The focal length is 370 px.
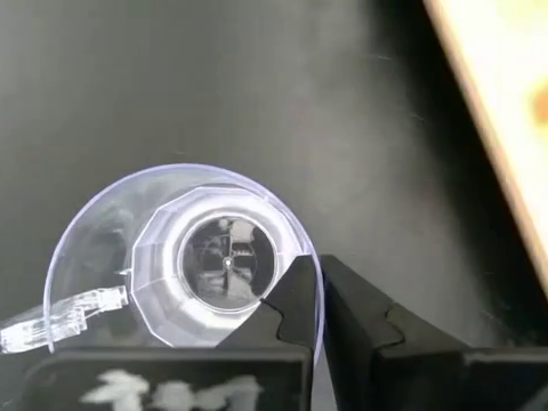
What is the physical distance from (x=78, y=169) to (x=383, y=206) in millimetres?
172

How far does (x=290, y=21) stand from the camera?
21.7cm

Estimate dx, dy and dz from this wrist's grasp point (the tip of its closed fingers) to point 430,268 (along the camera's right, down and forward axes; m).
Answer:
(0.075, 0.016, 0.095)

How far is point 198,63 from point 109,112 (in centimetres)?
5.8

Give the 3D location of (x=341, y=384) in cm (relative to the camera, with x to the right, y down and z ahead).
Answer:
(1.5, 3.8, 7.9)

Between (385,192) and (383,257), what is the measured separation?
0.036 meters

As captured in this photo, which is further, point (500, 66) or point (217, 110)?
point (217, 110)

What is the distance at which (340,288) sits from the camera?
0.263ft

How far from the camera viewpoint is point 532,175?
0.558ft

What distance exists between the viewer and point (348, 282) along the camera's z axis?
0.276 feet

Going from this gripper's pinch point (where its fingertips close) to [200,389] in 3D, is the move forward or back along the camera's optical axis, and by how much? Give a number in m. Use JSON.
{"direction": "back", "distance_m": 0.073}

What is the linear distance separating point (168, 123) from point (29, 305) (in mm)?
125

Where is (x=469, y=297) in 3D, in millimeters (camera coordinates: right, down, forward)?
(109, 51, 202)

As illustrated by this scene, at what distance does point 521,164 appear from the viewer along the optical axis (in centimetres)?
17.0

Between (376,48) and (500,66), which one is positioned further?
(376,48)

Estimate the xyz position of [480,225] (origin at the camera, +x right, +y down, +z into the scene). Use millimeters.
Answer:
(116, 11, 206)

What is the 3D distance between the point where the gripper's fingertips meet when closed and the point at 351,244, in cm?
10.0

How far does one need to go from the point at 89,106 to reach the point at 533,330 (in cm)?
28.0

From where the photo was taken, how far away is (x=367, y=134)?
211 millimetres

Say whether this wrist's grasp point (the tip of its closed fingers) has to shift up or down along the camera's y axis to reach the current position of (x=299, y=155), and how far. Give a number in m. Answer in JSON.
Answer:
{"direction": "up", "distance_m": 0.047}

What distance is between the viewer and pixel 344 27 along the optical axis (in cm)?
21.8

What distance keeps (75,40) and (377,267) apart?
216mm

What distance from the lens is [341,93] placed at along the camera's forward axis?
213 millimetres

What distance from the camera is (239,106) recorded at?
0.212 meters
